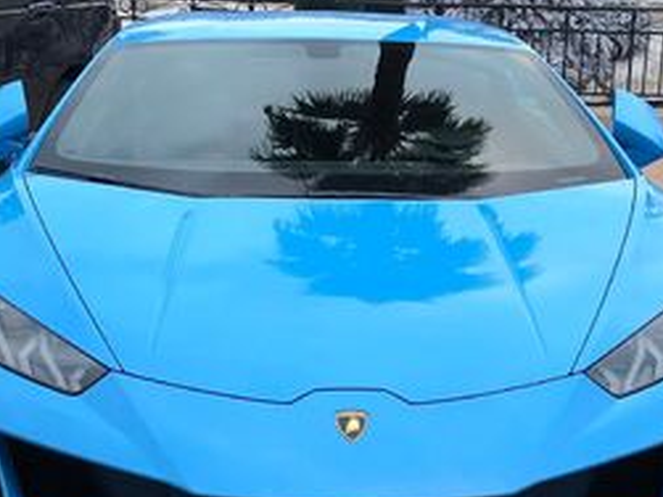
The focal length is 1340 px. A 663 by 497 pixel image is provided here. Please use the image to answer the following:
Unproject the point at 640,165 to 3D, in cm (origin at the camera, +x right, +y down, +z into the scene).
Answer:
(108, -29, 473)

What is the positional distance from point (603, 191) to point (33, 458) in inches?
73.3

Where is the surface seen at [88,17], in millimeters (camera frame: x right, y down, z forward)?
(-1348, -1276, 7547)

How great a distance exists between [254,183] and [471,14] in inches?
334

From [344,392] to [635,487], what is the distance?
73 centimetres

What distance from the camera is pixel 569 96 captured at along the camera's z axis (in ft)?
15.1

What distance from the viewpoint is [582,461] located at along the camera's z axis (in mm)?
2944

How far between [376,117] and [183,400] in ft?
5.28

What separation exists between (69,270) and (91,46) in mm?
4439

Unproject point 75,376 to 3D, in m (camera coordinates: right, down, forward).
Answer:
(-0.59, 0.29, 3.06)

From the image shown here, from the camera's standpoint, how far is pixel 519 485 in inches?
113

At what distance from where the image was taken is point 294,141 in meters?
4.17

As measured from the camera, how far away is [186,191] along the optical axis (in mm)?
3853

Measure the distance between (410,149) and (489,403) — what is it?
4.44 feet

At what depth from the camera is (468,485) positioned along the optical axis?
112 inches

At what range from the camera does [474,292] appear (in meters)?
3.31

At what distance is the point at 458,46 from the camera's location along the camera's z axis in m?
4.72

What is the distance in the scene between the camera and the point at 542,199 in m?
3.88

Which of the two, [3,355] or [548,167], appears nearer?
[3,355]
